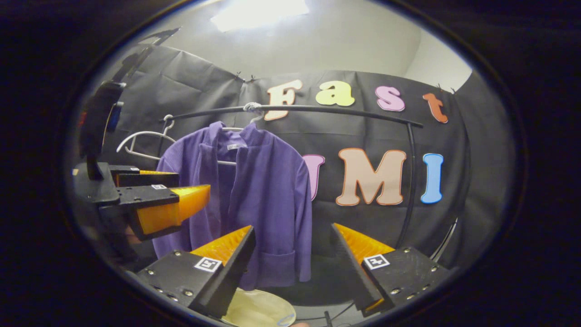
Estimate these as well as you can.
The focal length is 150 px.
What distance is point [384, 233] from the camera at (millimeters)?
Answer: 533 mm.
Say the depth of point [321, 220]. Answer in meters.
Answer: Around 0.642 m.
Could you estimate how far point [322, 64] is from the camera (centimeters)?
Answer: Maybe 85.5 cm.
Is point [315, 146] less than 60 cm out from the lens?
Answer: No
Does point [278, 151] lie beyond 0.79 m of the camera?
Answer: No
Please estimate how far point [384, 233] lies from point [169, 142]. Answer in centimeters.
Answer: Estimated: 128.2 cm.
